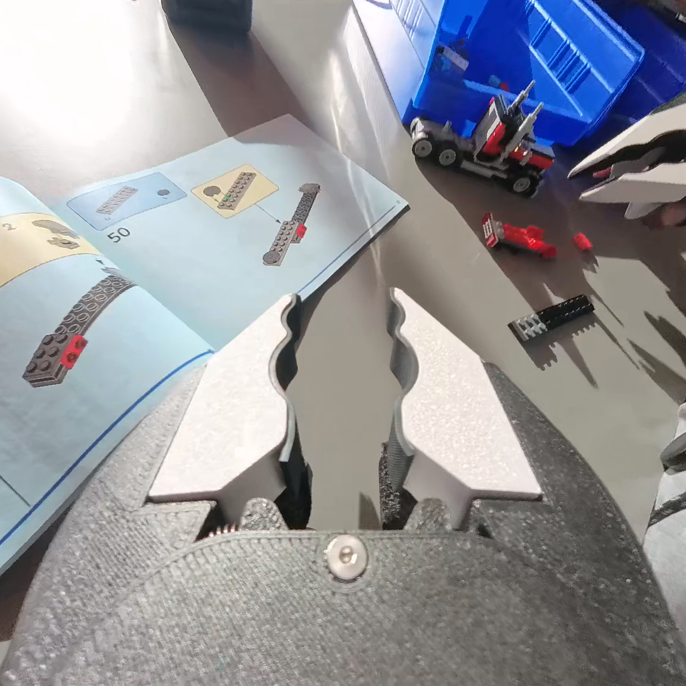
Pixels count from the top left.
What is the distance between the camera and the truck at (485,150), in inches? 11.2
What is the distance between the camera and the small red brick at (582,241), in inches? 12.2
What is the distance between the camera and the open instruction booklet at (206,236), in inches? 7.5
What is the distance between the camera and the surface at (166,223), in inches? 7.3
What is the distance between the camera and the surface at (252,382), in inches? 3.5
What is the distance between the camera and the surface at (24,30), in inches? 8.8
